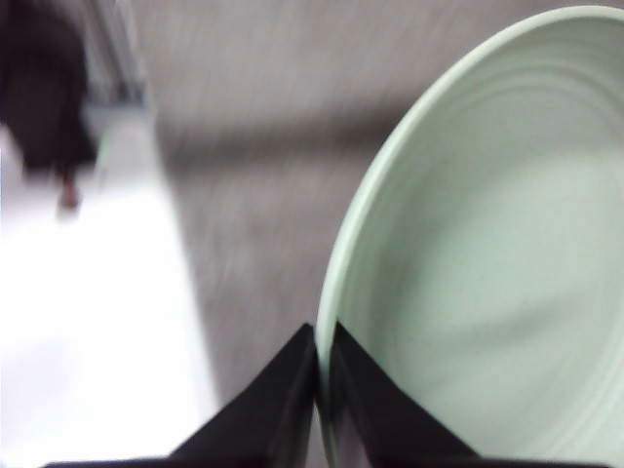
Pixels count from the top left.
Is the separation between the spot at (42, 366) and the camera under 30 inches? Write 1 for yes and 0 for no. 1
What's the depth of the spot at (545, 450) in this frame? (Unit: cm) About 17.2 centimeters.
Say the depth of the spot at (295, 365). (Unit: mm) About 95 millimeters.
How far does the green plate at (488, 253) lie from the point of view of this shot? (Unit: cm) About 14.8 centimeters.
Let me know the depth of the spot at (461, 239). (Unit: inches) About 5.6 inches.
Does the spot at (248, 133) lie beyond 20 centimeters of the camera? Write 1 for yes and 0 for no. 1
